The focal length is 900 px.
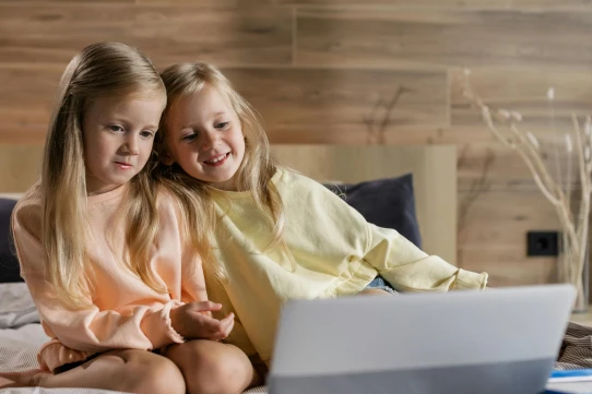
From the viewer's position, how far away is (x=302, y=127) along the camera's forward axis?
290 cm

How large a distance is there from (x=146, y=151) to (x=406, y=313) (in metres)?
0.77

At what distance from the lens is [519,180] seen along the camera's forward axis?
9.74ft

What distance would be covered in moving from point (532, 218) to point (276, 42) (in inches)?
40.0

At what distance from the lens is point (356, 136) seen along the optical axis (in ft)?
9.58

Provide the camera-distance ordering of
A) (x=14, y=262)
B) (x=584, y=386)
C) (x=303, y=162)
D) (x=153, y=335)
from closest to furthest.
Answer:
(x=584, y=386) → (x=153, y=335) → (x=14, y=262) → (x=303, y=162)

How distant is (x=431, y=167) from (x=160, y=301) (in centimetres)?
151

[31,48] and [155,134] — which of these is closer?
[155,134]

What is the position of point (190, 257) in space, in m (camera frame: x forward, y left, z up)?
(1.57, 0.18, -0.11)

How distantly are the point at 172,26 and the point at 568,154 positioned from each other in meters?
1.35

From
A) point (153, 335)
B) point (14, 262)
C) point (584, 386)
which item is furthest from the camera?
point (14, 262)

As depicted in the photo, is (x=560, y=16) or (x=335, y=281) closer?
(x=335, y=281)

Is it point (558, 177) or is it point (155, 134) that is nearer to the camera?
point (155, 134)

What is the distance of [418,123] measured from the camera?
294 cm

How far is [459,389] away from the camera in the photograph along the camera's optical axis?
910 millimetres

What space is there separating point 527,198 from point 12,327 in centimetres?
171

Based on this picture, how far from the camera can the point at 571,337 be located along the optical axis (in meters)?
1.59

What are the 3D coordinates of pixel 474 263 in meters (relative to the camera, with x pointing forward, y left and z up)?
(2.96, -0.58, -0.22)

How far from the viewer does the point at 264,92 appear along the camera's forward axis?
9.47 ft

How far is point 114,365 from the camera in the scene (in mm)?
1369

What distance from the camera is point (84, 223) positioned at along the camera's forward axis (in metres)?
1.47

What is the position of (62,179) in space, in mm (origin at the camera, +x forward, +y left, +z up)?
(1471, 384, 29)

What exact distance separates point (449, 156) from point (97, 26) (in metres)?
1.19
